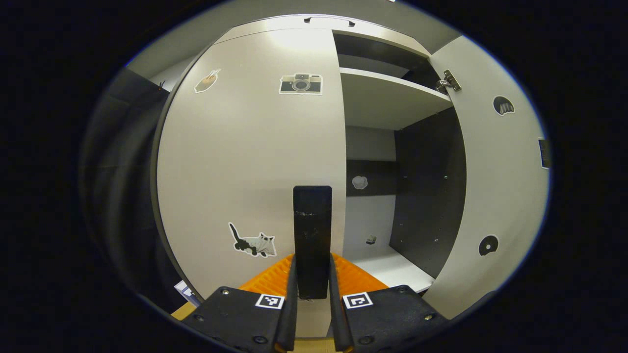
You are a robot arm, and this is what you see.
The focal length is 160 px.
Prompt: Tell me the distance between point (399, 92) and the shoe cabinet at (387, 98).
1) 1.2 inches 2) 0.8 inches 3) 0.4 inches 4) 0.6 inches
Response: 1

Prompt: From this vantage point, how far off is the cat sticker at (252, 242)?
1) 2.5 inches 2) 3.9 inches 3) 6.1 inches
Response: 3

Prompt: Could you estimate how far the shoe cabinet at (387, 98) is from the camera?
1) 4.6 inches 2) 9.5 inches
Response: 2

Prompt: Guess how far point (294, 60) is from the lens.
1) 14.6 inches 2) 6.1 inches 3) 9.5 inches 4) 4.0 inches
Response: 2

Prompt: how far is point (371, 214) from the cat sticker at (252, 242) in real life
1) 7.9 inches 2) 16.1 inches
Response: 2

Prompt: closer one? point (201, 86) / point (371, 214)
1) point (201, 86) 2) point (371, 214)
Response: 1

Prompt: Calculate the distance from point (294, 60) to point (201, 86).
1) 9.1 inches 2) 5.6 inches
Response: 2

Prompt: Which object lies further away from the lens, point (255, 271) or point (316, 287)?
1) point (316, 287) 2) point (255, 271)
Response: 2

